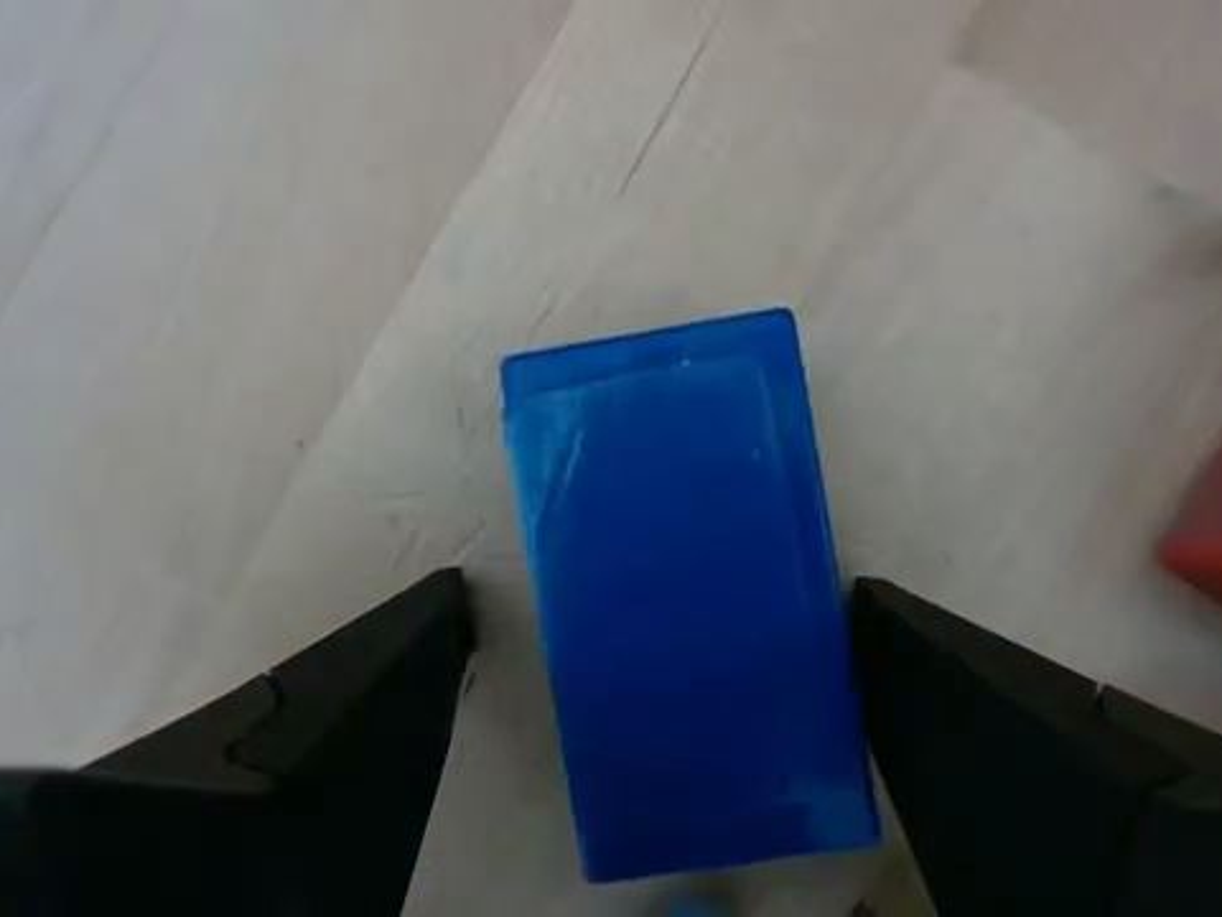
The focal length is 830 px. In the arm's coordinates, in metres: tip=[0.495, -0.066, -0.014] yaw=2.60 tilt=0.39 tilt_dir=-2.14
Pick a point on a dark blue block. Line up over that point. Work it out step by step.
Dark blue block: pixel (660, 444)
Where the gripper would land: (651, 610)
Error right in the image ≈ -0.002 m
Error up in the image ≈ 0.020 m
Image right, in the arm's axes = (cos(yaw), sin(yaw)) = (cos(2.60), sin(2.60)) = (-0.857, 0.516)
Image up, in the arm's axes = (-sin(yaw), cos(yaw)) = (-0.516, -0.857)
Move = error right × image right + error up × image up = -0.002 × (-0.857, 0.516) + 0.020 × (-0.516, -0.857) = (-0.009, -0.018) m
Target = tip + move = (0.495, -0.066) + (-0.009, -0.018) = (0.486, -0.084) m
Distance to move = √((-0.009)² + (-0.018)²) = 0.02012 m
Already lined up (within 0.02 m)? 0.02012 ≥ 0.02, so no
